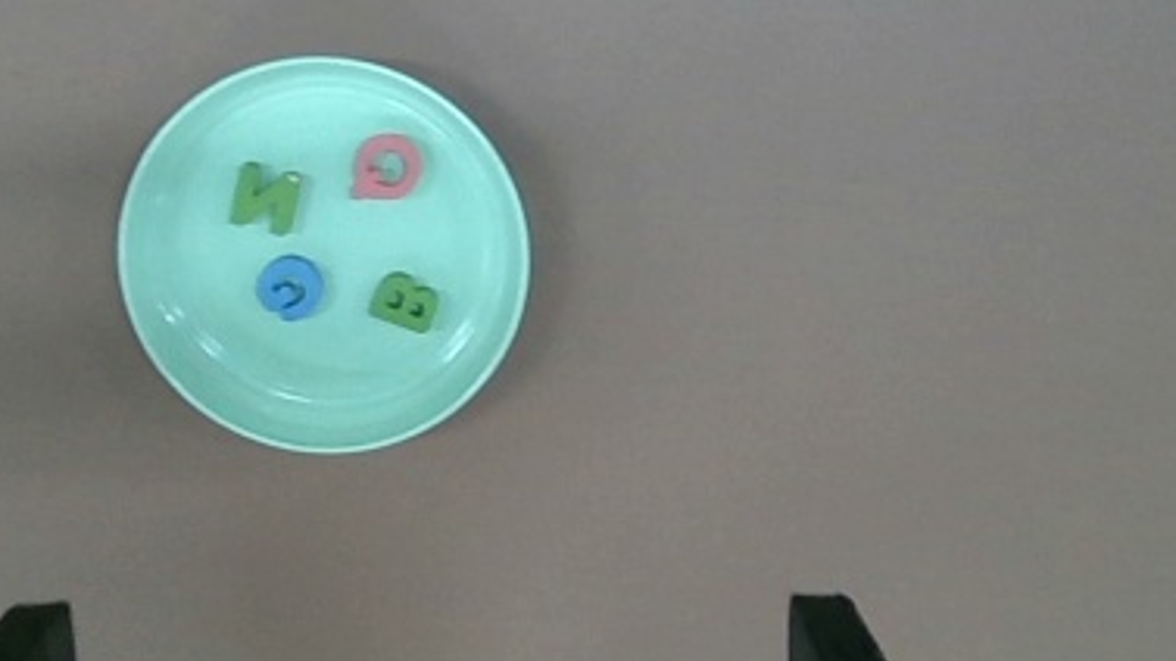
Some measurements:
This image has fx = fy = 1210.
### Report the depth value at the mint green plate. Answer in millimetres.
605

### is the mint green plate over 300 millimeters wide
Nope.

